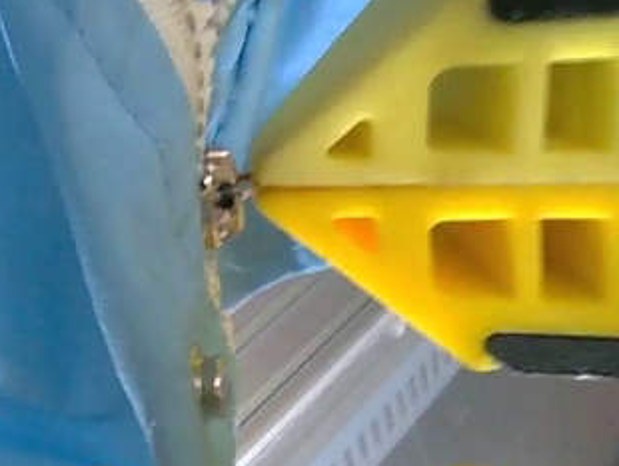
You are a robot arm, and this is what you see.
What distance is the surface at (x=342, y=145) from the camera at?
I'd estimate 0.099 metres.
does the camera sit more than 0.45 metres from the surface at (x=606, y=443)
Yes
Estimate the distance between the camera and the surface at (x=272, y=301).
Close to 0.308 metres.
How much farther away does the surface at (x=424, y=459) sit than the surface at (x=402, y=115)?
Roughly 0.319 metres farther from the camera.
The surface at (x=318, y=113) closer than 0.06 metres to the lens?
No
